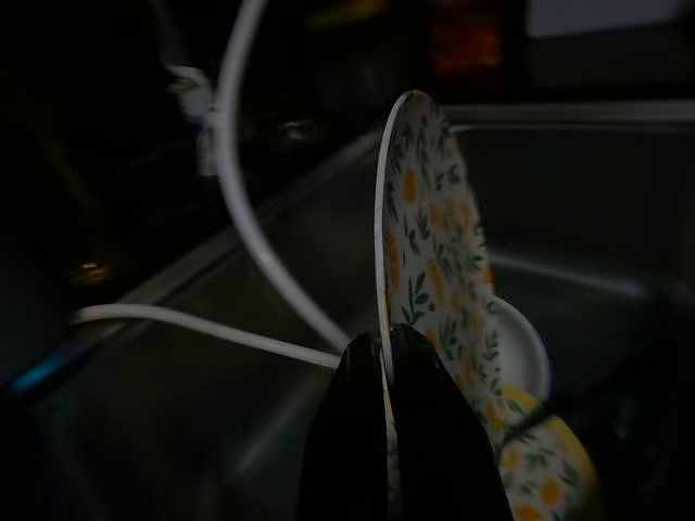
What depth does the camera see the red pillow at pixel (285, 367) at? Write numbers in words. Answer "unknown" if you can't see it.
unknown

Could you estimate how far the spot at (421, 230) is from the camera? Write numbers in words.
seventeen centimetres

Not the pixel distance, the real one: how far is the spot at (381, 282) from the plate at pixel (434, 271)? Write numbers in words. Answer "unknown" if you can't see it.
seven centimetres

